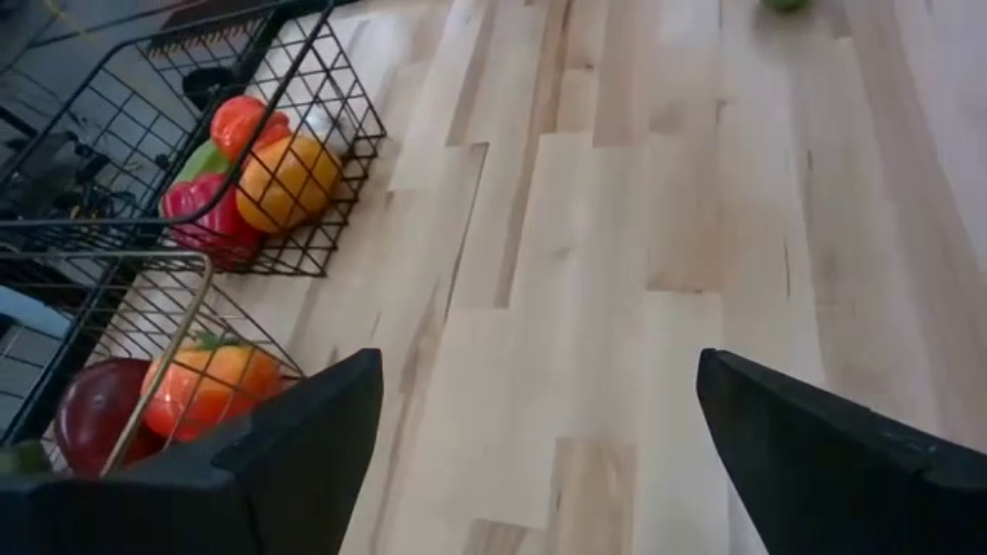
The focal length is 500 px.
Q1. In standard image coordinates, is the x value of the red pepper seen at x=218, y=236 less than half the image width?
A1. yes

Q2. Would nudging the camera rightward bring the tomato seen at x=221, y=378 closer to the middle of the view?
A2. no

